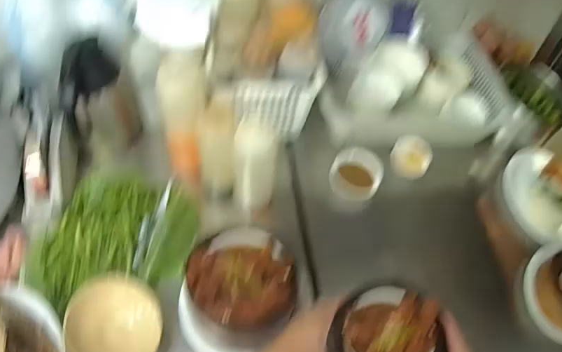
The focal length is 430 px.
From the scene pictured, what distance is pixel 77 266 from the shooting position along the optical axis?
0.583m

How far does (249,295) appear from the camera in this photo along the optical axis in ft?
1.601

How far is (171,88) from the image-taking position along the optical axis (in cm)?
60.0

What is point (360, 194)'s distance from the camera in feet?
2.460

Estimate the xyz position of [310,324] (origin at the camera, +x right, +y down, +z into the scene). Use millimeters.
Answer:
(32, 163, 457)

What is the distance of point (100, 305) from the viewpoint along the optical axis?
1.831 ft

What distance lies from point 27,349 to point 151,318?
0.649ft

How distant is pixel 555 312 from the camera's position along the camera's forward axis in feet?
1.985

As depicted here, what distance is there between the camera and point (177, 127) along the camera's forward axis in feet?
2.096

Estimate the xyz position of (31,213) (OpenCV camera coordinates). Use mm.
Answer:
(-396, 46, 598)

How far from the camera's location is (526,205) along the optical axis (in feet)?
2.466

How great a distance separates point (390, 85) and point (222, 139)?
1.237 feet

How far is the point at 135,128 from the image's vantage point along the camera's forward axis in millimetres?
771

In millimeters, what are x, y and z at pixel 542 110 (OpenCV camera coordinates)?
(591, -167, 851)

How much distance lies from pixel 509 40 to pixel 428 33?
0.672ft

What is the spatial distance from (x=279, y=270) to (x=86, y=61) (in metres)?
0.451
